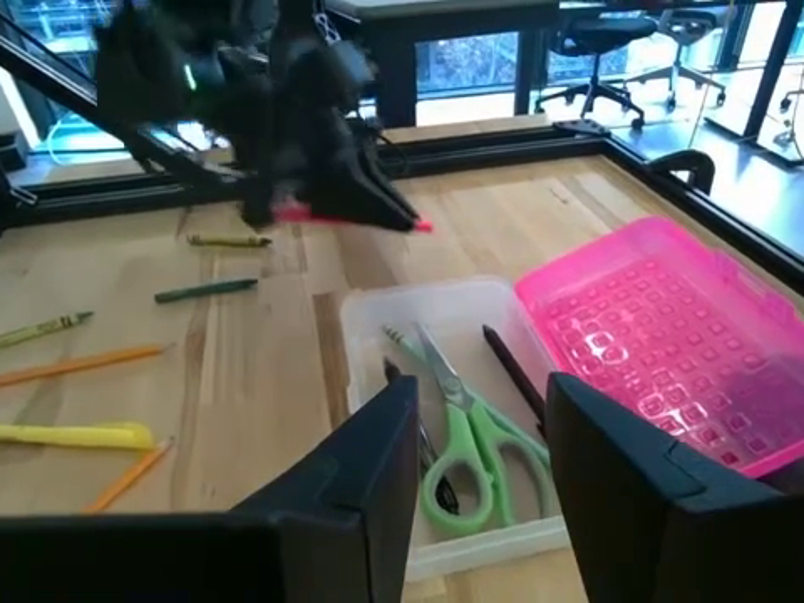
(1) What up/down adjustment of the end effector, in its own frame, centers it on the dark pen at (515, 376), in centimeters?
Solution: down 12.7cm
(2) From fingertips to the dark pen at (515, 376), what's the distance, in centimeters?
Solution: 27.9cm
